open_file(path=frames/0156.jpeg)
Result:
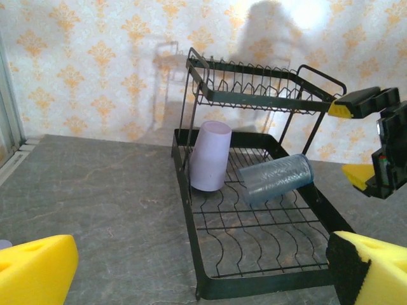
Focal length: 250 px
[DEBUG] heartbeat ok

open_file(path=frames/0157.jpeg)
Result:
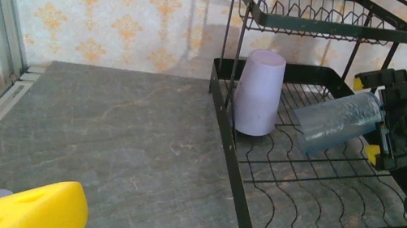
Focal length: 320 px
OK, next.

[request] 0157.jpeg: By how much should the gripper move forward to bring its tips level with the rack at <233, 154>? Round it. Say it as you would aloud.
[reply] Twenty-eight centimetres
